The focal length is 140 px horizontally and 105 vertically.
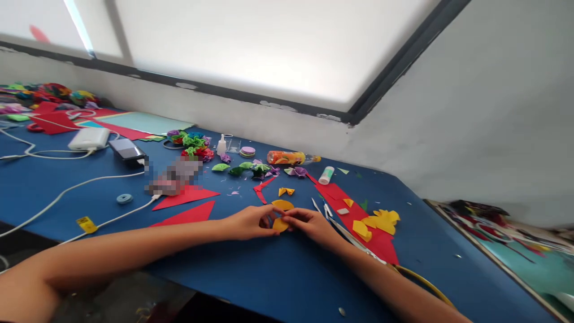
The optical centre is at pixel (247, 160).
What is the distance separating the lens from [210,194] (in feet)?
1.17

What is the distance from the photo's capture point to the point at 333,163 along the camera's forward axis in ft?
2.04

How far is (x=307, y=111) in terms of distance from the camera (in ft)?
1.81

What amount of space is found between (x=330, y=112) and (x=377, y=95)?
139 millimetres

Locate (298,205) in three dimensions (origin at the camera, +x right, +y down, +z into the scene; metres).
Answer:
(0.132, 0.155, 0.370)

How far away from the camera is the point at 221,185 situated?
38.5cm

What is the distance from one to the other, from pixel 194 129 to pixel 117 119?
1.123 ft

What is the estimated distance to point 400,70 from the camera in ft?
1.36

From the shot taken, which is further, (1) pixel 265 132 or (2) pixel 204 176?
(1) pixel 265 132

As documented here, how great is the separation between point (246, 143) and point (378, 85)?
1.652 ft

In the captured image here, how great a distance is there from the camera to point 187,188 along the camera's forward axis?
366mm

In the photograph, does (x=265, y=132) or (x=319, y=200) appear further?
(x=265, y=132)

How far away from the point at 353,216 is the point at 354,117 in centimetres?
45.0

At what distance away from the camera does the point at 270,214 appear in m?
0.30

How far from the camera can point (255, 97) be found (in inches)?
22.13

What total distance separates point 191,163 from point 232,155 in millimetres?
150

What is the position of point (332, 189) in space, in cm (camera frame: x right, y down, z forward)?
(27.1, 12.1, 45.4)

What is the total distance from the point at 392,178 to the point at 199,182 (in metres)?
0.77

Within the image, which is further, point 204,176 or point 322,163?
point 322,163

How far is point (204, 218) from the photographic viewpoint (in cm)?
30.1

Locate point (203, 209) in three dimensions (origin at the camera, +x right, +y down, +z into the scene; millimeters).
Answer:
(-99, 146, 319)
